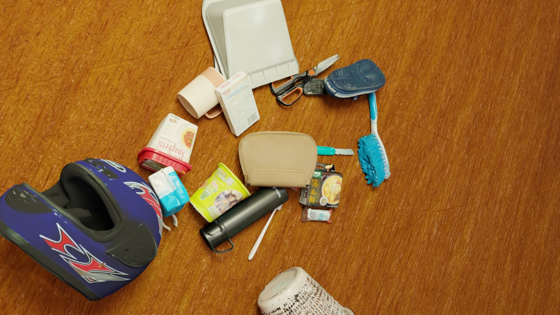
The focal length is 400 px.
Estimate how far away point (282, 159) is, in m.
1.004
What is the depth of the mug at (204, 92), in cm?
100.2
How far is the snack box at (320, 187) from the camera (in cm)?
116.8
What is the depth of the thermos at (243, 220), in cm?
105.2
